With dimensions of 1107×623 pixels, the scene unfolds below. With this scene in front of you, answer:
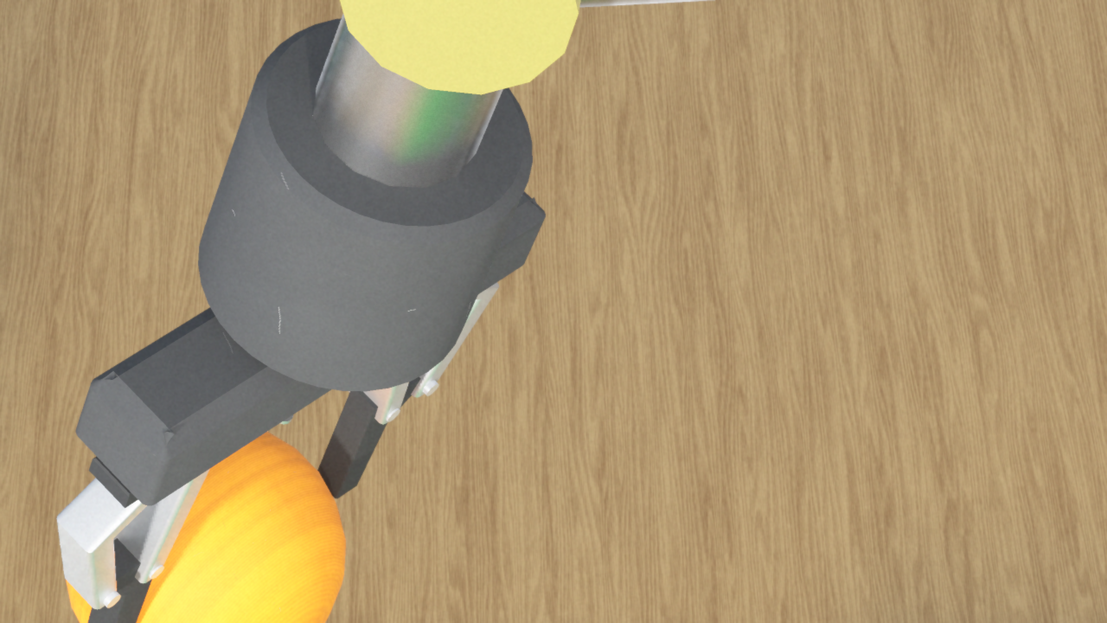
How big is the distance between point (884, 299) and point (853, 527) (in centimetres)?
23.1

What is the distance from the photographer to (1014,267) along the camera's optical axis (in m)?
2.856

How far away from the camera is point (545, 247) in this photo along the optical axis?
2.858 meters

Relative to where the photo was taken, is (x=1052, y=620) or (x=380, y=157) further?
(x=1052, y=620)

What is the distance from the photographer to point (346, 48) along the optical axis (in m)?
0.875

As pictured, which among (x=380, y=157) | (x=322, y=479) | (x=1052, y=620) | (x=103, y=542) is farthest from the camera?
(x=1052, y=620)

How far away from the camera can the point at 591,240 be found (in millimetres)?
2865

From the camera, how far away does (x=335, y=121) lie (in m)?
0.887

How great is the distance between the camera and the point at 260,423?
94.4 centimetres

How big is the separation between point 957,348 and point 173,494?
1.868 meters

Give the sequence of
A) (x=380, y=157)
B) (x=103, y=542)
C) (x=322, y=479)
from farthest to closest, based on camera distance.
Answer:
(x=322, y=479) → (x=103, y=542) → (x=380, y=157)

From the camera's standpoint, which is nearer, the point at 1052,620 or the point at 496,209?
the point at 496,209

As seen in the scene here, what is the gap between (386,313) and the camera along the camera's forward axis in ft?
2.980

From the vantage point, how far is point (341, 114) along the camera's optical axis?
2.901 ft

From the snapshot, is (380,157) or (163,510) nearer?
(380,157)

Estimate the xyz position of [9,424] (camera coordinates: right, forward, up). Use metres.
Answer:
(-0.379, 2.711, -0.079)

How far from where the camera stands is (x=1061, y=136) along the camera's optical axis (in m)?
2.965

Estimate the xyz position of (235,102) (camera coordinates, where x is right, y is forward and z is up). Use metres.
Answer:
(-0.243, 2.967, 0.160)

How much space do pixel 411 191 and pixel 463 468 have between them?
1804mm

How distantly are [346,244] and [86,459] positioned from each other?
1.825m

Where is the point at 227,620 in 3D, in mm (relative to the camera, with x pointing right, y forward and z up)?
(-86, 1021, -81)

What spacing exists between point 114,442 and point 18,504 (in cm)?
175.3

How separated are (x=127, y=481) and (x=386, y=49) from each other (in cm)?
14.6
